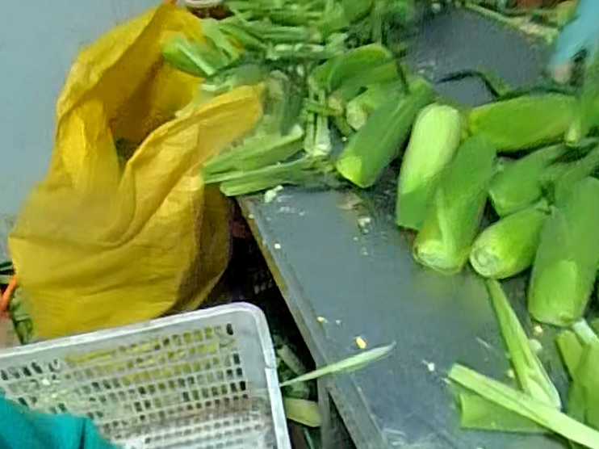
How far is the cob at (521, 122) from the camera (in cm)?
84.3
